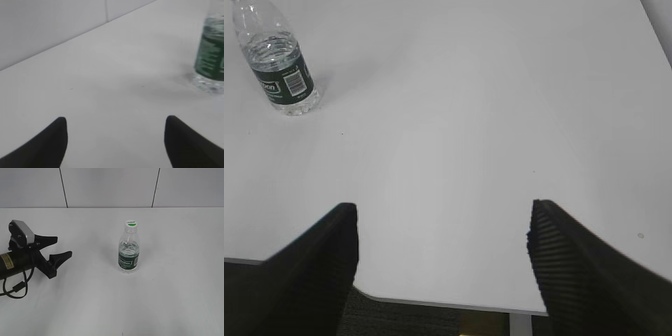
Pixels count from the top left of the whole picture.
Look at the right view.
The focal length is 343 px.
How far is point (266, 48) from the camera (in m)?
0.362
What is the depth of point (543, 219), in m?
0.106
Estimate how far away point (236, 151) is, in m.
0.402
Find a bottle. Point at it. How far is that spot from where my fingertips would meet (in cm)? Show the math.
Where the fingertips would meet: pixel (446, 226), depth: about 12.1 cm
Bottle: pixel (282, 66), depth: about 37.9 cm
Ahead = object depth - fingertip depth = 37.9 - 12.1 = 25.8 cm
Right of the fingertips: about -18.2 cm
Down from the fingertips: about -12.2 cm
Total distance = sqrt(ahead^2 + right^2 + down^2) = sqrt(25.8^2 + (-18.2)^2 + (-12.2)^2) = 33.8 cm
